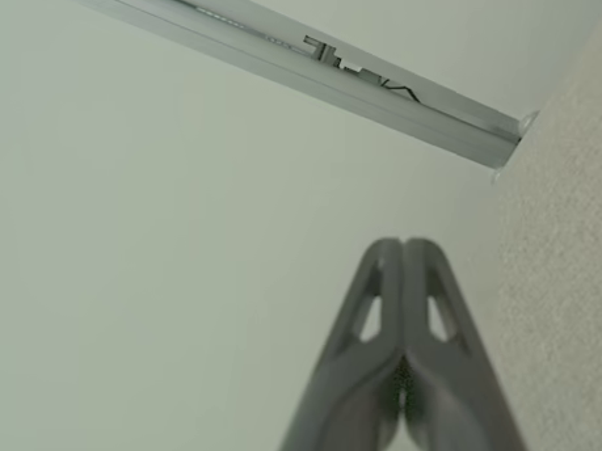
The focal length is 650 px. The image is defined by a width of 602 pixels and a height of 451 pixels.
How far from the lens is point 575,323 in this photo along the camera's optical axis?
259 mm

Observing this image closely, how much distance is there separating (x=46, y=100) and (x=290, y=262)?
13.42 inches

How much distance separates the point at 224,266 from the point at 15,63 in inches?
13.19

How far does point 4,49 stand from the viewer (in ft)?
2.443

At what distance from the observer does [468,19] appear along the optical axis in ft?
2.169

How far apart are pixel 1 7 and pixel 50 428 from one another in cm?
68.7

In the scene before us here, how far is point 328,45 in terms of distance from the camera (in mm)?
697

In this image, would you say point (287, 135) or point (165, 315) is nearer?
point (287, 135)

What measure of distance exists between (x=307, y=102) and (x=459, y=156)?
18.8 centimetres

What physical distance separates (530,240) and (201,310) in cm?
66.2

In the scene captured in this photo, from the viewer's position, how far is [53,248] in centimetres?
89.4

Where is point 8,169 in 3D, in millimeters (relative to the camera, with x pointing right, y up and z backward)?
(-343, 67, -832)

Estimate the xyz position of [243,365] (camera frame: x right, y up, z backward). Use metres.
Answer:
(-0.082, -0.208, -0.986)

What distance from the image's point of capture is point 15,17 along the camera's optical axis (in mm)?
722

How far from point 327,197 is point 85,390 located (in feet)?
1.720

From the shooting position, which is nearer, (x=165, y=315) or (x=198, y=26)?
(x=198, y=26)

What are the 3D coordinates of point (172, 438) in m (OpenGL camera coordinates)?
(-0.206, -0.351, -1.107)

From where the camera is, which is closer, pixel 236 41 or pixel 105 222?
pixel 236 41

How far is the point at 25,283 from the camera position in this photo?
3.069ft

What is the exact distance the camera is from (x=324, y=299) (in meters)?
0.893

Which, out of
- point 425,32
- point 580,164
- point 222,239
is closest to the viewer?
point 580,164

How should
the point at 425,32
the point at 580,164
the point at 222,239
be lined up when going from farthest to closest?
the point at 222,239, the point at 425,32, the point at 580,164

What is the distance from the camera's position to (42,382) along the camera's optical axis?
1.050m
